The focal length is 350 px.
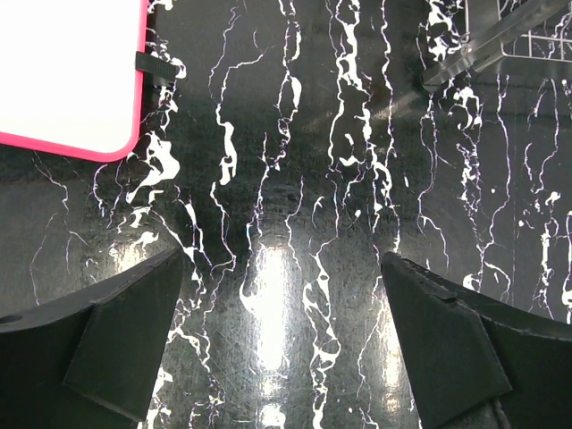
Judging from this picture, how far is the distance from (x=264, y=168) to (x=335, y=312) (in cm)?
14.0

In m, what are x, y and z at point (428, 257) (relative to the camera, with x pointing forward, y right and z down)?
(0.334, 0.136, 0.038)

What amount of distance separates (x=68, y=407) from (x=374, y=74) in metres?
0.33

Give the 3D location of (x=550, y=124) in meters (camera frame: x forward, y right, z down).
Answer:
(0.380, 0.290, -0.103)

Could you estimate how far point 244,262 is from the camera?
289mm

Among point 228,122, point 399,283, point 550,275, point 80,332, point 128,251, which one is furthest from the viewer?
point 550,275

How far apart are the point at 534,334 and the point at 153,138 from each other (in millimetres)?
273

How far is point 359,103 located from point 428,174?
96mm

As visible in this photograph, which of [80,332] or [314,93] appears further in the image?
[314,93]

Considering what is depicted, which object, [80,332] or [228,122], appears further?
[228,122]

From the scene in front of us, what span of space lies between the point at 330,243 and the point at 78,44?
233 millimetres

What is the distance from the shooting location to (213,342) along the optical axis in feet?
0.92

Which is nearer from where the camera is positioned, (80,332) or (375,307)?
(80,332)

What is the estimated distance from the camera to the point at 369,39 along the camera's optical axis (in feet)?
1.07

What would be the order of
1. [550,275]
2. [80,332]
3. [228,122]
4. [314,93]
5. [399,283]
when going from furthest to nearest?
[550,275] → [314,93] → [228,122] → [399,283] → [80,332]

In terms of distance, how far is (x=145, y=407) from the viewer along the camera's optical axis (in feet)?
0.37

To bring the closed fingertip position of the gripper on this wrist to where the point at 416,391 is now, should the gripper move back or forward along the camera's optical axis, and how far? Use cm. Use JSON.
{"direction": "back", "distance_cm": 3.6}

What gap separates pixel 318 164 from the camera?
12.18 inches

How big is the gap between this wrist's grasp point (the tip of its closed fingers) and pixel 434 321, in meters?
0.07

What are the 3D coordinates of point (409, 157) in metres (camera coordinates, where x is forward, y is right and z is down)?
(0.333, 0.117, -0.058)

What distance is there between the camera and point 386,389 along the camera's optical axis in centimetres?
31.7

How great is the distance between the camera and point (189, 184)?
281 mm

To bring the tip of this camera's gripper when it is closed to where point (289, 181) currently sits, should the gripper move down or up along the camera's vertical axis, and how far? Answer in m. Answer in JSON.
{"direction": "up", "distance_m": 0.050}

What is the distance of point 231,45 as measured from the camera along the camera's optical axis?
0.29 meters

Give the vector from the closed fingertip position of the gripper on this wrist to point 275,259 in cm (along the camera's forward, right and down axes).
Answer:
(14.7, -0.8, 1.6)

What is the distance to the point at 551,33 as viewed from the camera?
0.39m

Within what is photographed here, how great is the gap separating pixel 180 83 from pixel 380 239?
8.63 inches
